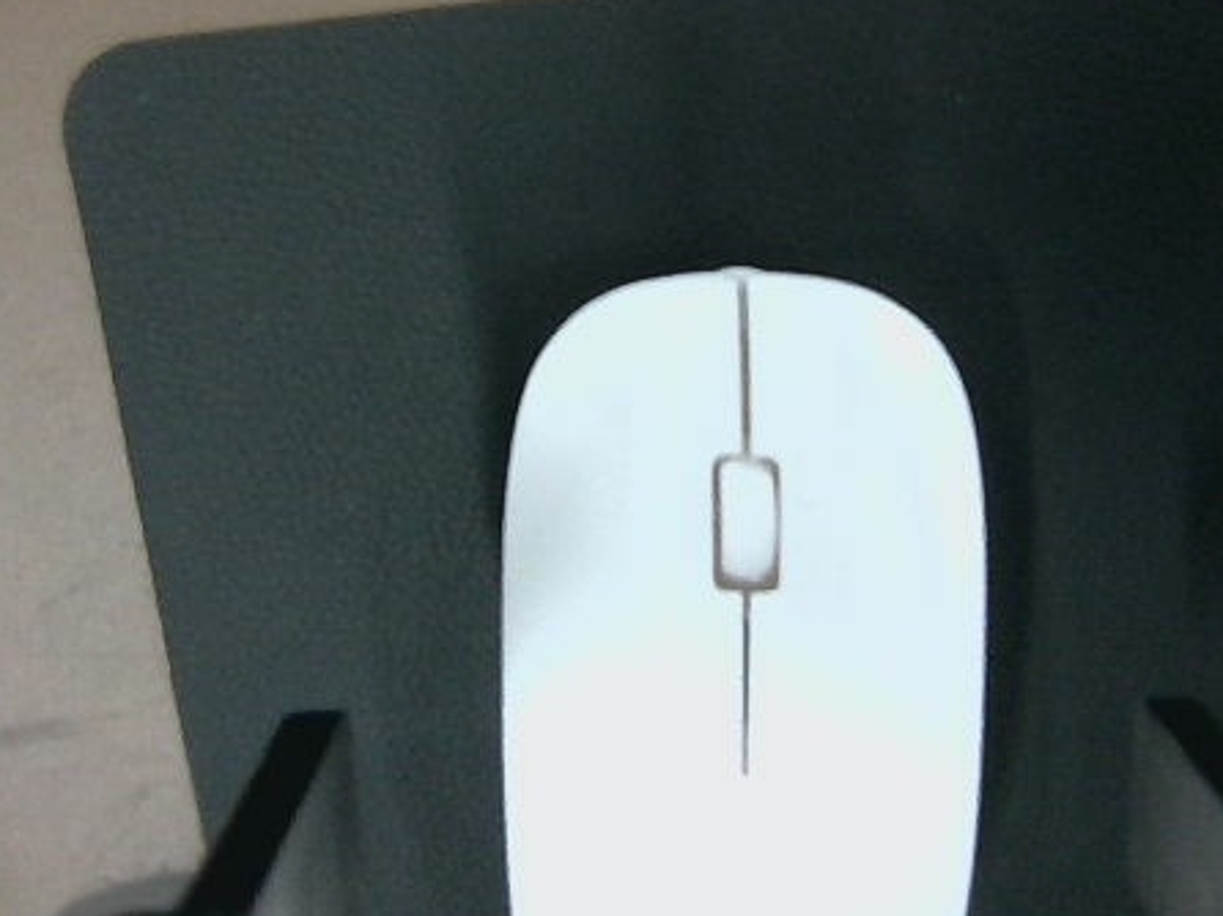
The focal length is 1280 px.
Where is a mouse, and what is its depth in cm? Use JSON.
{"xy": [747, 560], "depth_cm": 15.1}
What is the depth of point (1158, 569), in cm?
17.1
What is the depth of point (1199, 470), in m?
0.17
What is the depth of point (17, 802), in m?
0.18
